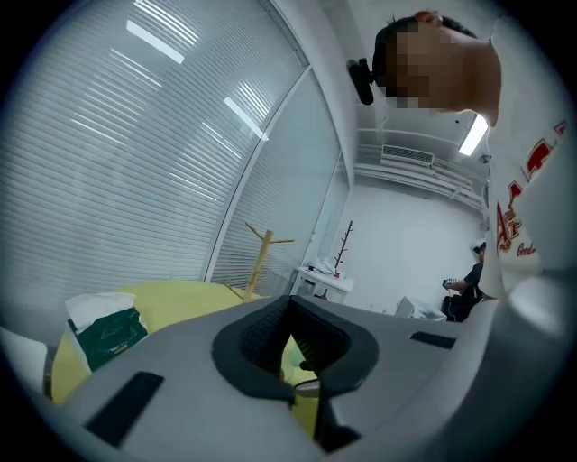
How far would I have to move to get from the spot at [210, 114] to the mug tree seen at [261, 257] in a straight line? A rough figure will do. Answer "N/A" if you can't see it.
59 centimetres

